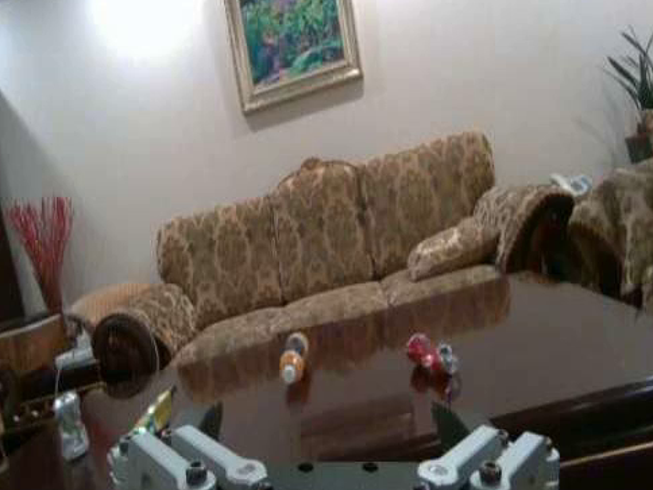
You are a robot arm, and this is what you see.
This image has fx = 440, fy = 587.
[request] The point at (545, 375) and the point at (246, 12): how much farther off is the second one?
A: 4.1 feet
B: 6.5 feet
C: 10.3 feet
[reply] B
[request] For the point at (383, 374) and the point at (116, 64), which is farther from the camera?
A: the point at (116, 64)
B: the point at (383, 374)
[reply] A
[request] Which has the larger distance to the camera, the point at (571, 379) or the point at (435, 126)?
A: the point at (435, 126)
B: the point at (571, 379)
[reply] A
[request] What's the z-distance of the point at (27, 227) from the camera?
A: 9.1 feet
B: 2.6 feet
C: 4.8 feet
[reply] A
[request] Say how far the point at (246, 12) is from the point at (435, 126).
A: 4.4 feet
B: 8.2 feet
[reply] A
